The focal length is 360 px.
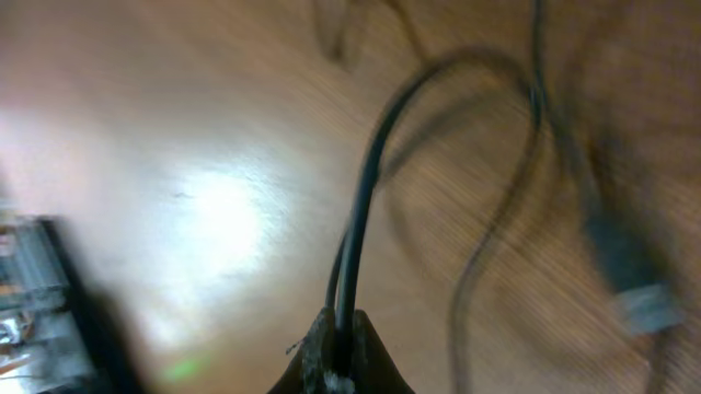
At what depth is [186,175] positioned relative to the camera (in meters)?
0.26

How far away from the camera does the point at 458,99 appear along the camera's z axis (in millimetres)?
168

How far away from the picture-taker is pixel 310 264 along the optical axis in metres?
0.20

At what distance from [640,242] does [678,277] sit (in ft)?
0.05

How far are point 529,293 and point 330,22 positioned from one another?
0.18 metres

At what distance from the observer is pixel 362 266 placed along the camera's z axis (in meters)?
0.19

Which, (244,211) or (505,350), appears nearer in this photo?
(505,350)

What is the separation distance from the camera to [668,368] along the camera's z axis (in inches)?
4.90

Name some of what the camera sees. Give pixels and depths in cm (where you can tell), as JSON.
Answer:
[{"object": "plug", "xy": [641, 306], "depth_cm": 12.9}, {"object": "black cable", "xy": [367, 197]}]

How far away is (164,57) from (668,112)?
32.1 centimetres

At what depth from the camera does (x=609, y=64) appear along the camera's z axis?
140 mm

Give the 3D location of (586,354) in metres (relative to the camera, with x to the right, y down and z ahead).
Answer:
(0.092, 0.061, 0.136)

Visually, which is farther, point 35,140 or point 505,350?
point 35,140

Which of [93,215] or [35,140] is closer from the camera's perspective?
[93,215]

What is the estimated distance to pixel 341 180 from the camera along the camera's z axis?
0.644 ft

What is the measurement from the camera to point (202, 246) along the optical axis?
247 mm

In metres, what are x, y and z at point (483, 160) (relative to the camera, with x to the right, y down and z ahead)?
(0.062, -0.016, 0.160)

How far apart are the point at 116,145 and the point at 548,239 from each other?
338 mm
